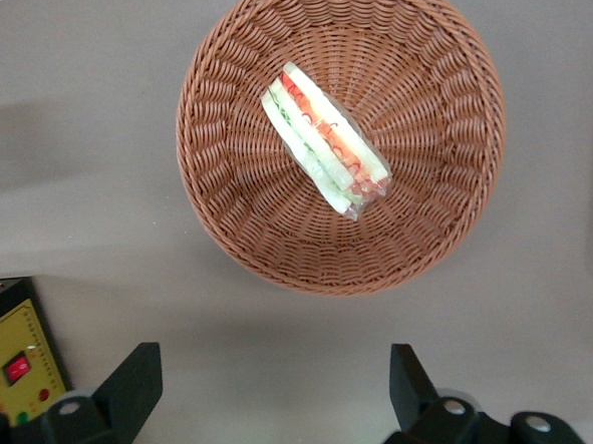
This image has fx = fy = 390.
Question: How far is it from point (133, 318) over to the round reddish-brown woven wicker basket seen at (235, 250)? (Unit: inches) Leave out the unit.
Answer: 7.7

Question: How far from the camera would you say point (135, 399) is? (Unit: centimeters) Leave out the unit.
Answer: 12.7

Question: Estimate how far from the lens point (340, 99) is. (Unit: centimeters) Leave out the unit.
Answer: 36.5

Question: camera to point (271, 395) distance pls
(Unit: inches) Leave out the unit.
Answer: 20.1

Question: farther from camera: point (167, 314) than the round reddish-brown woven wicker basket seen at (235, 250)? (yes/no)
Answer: yes

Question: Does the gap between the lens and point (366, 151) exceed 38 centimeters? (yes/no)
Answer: no

